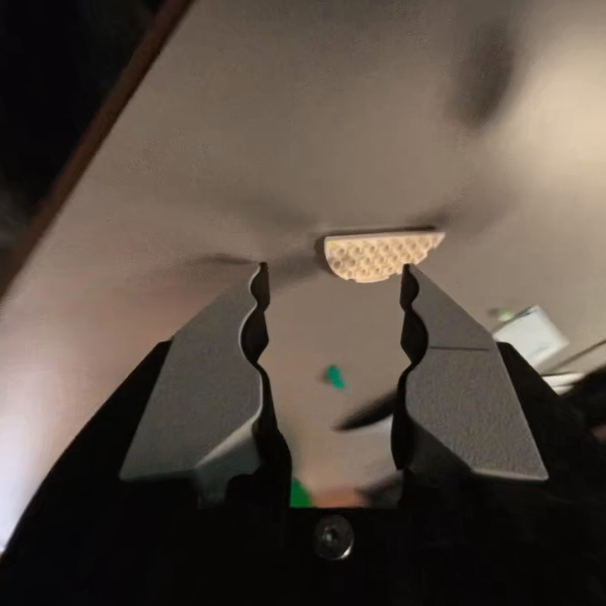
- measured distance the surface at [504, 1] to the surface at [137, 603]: 6.3 in
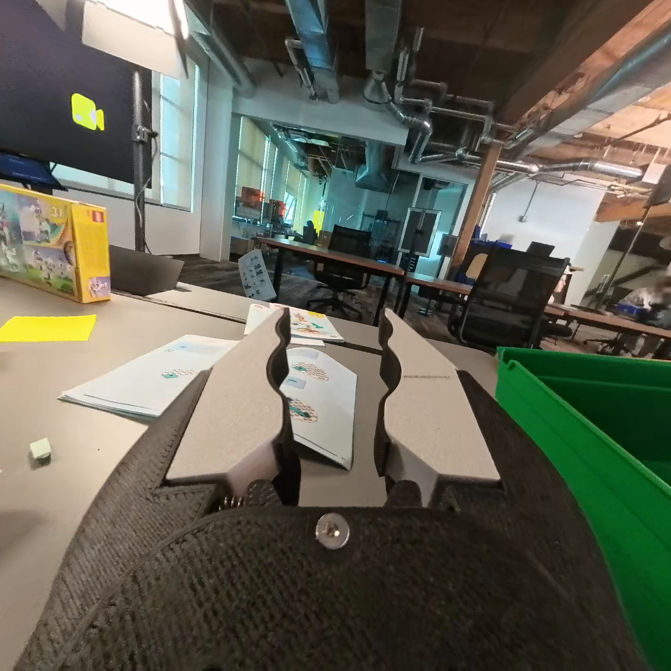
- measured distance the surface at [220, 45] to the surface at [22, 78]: 127.6 in
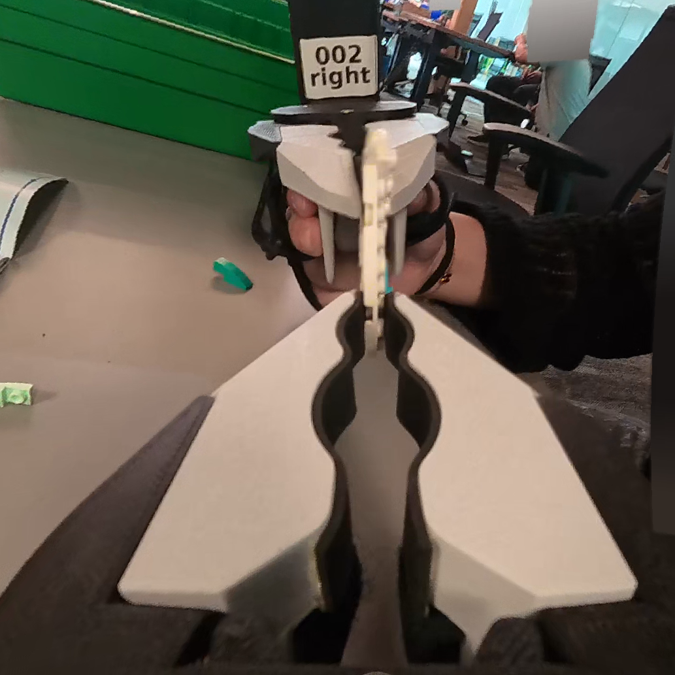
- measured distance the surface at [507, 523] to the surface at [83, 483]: 6.5 in
